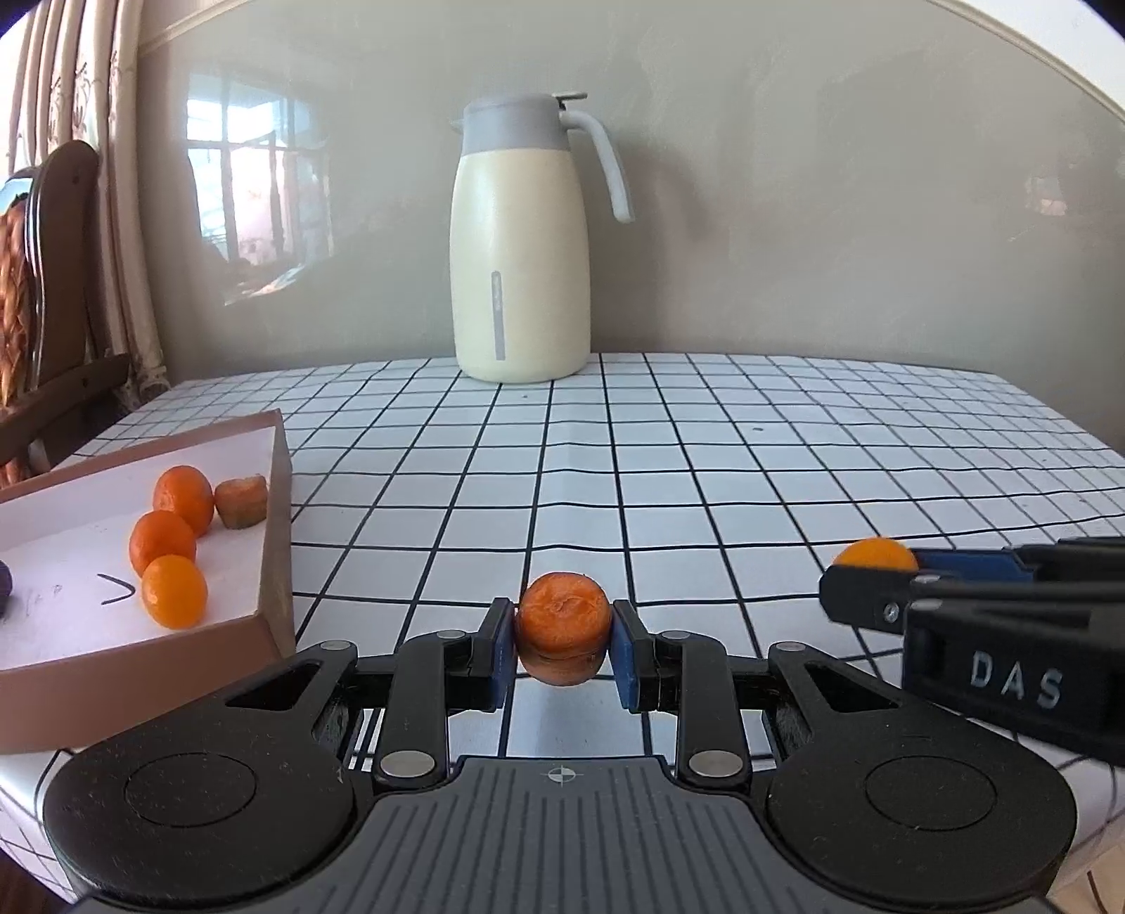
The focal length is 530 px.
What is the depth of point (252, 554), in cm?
24.3
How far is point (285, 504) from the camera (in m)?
0.261
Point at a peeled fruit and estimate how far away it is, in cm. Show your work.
Position in the image: (564, 616)
Edge pixels: (563, 572), (563, 685)
Span in pixels = 685 - 572 = 113 px
Actual span ≈ 3.1 cm
Depth = focal length · actual span / span in pixels = 530 · 3.1 / 113 = 14.5 cm
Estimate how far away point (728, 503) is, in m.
0.284
